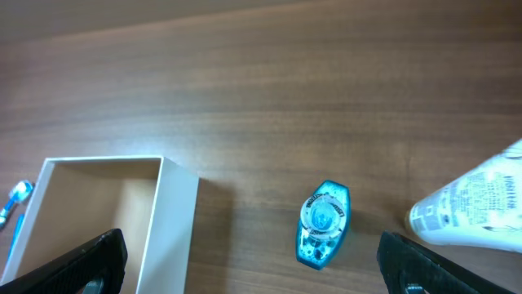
Operator: If I crop the image to keep only what lies right of the gripper, will the white tube still be in the crop?
Robot: yes
Operator: If the box at (x=131, y=193) were pushed to the left in the image, would it end up nearer the photo's centre?
Robot: no
Operator: Suppose something hits the white tube on the side opposite the blue mouthwash bottle at (x=325, y=209). Does the white tube move right or left in the image?
Robot: left
Operator: Would pulling the box at (x=131, y=193) to the right bring it closer to the centre of the photo?
Robot: yes
